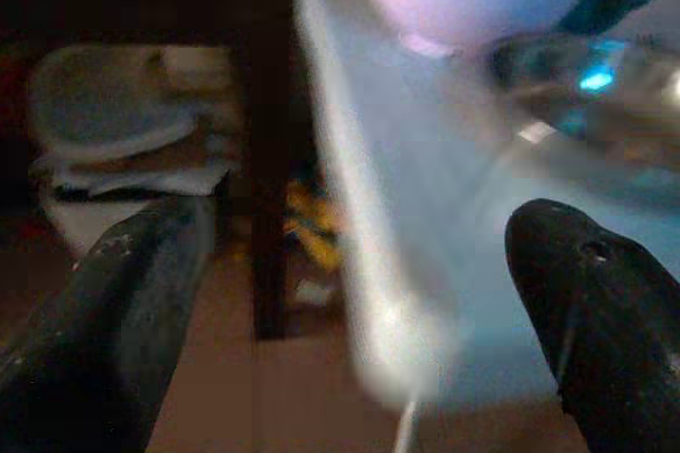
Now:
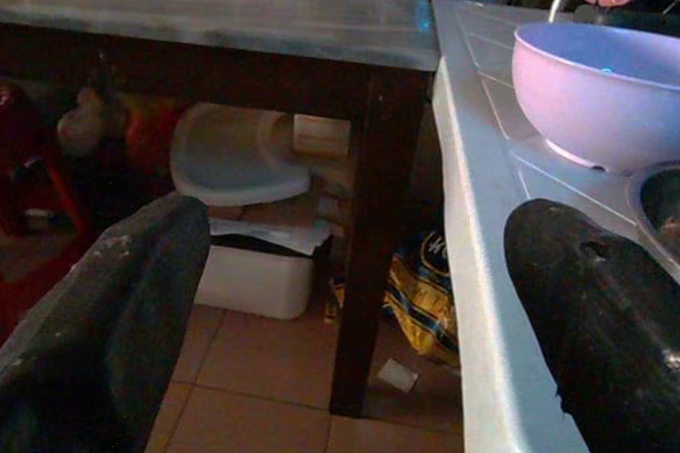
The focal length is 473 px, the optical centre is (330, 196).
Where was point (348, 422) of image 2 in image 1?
[273, 344]
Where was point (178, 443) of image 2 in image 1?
hidden
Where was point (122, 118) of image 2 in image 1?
out of view
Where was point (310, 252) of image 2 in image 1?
[209, 191]
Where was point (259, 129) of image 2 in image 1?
[128, 74]
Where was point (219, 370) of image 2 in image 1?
hidden
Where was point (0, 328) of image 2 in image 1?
out of view
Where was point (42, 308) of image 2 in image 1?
on the gripper
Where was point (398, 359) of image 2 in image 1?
[311, 278]
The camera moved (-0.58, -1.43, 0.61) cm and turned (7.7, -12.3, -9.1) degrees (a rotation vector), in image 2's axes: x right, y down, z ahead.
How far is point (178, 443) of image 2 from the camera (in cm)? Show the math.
Match in image 1: hidden, so can't triangulate
Depth ≈ 80.1 cm
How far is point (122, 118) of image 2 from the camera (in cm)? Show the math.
Match in image 1: out of view, so can't triangulate
Depth ≈ 107.3 cm
